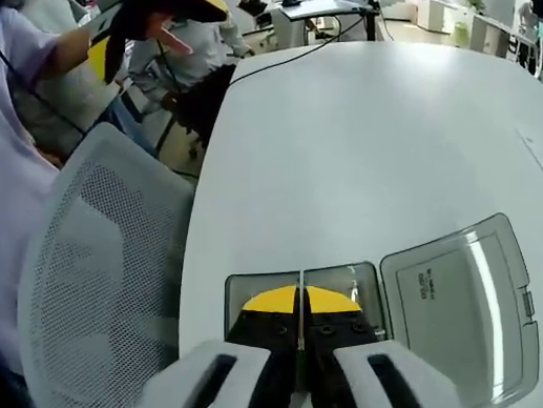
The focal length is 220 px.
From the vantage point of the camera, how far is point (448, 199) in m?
0.194

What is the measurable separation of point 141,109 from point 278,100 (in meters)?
2.427

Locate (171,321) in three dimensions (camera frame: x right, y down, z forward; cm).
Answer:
(-12.4, 14.4, 22.4)

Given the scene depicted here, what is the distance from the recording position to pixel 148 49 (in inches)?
29.85

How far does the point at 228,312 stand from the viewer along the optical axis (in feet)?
0.503

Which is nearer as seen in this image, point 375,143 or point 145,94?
point 375,143

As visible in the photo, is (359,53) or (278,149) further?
(359,53)

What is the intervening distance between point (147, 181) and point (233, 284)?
0.580 ft

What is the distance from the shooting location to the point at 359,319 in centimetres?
7.6

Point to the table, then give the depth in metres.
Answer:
(381, 133), 0.270 metres

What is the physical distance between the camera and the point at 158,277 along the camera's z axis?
23.5 cm

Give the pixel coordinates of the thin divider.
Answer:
(300, 296)

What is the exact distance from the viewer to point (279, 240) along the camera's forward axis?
0.732 feet

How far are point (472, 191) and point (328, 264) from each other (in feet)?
0.662

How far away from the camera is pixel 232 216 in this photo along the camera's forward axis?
0.255 meters

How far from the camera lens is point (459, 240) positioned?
0.121m

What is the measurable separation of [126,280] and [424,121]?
46.0 cm

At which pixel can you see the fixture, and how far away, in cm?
(355,278), 14.6 cm

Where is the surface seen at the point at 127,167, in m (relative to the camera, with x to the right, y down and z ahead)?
(-0.178, -0.040, 0.227)

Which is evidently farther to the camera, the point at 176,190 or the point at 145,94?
the point at 145,94
